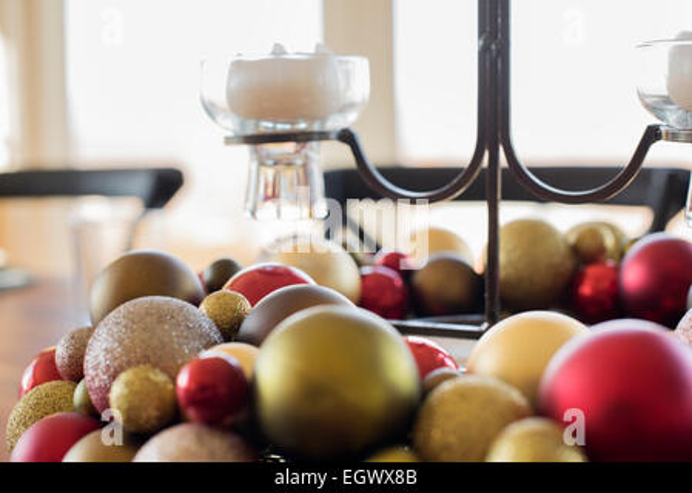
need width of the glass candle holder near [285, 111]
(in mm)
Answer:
106 mm
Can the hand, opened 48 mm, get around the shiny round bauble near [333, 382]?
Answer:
No
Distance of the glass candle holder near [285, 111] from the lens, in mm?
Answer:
819 mm
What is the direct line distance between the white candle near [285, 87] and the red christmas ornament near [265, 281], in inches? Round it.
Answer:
5 in
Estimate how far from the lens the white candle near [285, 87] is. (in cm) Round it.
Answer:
81 cm
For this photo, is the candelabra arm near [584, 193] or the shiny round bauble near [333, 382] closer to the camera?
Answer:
The shiny round bauble
